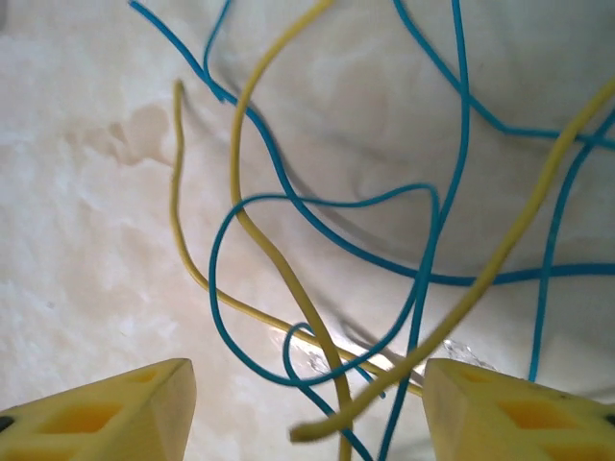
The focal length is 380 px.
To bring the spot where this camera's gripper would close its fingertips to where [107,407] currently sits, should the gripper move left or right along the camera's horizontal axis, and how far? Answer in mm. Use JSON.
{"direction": "left", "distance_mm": 38}

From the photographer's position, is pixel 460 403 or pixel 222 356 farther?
pixel 222 356

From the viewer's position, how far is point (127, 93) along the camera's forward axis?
174mm

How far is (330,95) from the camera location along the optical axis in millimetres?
130

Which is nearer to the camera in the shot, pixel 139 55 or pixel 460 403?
pixel 460 403

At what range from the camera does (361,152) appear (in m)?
0.13

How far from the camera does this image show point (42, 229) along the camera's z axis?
21.9 cm

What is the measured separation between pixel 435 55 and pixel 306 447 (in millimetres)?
151

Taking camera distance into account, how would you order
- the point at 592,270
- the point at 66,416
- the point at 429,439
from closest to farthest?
the point at 66,416 < the point at 592,270 < the point at 429,439

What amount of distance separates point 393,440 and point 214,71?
0.16 meters

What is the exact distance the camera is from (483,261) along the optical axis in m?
0.11

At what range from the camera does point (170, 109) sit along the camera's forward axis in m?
0.16

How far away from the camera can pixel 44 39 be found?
7.72 inches

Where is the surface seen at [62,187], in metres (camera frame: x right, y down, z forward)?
(-0.134, -0.026, 0.205)

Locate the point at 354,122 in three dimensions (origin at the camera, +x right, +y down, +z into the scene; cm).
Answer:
(1.6, -3.8, 12.7)

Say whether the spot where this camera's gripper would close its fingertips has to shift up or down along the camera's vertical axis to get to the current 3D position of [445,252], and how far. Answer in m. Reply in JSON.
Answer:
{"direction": "up", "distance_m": 0.030}

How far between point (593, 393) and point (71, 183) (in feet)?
0.79

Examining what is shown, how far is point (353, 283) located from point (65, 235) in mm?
170

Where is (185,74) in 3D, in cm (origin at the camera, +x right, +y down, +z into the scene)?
(-5.1, -6.7, 15.7)

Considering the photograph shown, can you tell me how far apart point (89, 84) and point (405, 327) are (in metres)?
0.18

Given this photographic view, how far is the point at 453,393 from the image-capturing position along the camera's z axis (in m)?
0.08

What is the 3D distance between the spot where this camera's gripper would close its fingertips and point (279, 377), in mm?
65

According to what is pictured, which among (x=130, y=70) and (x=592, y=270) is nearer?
(x=592, y=270)

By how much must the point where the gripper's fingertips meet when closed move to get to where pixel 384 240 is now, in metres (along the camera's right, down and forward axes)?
(0.025, -0.033, 0.034)

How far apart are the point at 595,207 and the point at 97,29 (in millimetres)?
213

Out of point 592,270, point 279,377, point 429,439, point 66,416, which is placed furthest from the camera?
point 279,377

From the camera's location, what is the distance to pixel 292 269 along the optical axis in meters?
0.14
